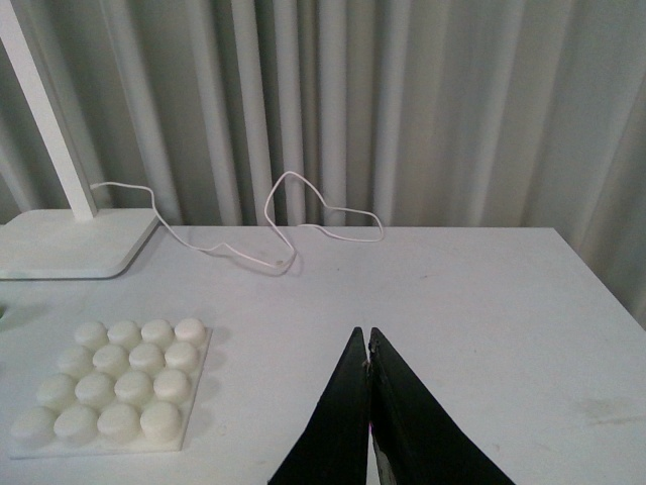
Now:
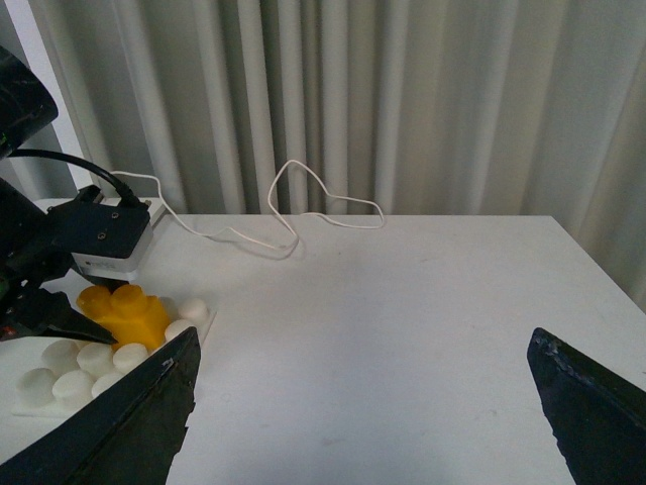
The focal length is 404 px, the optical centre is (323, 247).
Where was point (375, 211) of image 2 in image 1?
[374, 223]
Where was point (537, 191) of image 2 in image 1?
[539, 201]
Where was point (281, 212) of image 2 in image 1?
[277, 224]
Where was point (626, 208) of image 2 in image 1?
[628, 219]
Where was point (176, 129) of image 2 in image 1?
[169, 138]
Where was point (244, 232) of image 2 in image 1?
[240, 246]
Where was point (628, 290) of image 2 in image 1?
[630, 306]
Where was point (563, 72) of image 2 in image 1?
[567, 81]
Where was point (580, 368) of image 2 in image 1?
on the gripper
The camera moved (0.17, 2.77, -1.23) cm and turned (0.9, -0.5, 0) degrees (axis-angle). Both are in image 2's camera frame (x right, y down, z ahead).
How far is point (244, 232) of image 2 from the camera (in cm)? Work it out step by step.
In image 1: (240, 246)
Lens distortion: small
Without the rotation = (240, 246) rotated by (-0.9, 0.5, 0) degrees = (244, 252)
Shift in y = 252 − 232 = 20 px
Pixels from centre = 252 − 247 = 5 px
Depth = (focal length × move down − pixels from centre × move ahead) / shift = (404 × 2.77 − 5 × (-1.23)) / 20 = (1119.08 − (-6.15)) / 20 = 1125.23 / 20 = 56.3 cm
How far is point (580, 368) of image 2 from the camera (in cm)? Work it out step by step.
In image 1: it moves with the camera, so can't triangulate
Depth ≈ 8.2 cm
